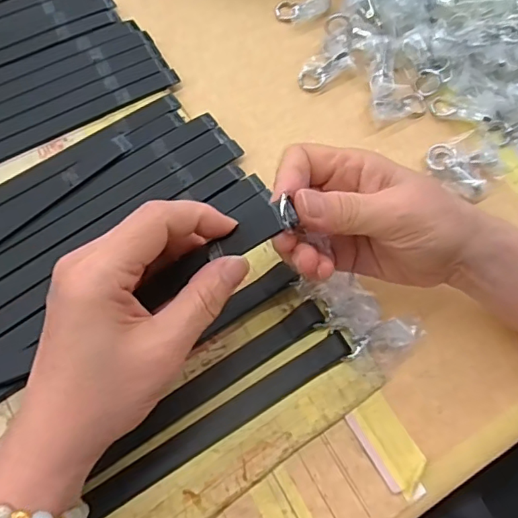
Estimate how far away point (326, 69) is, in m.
0.424
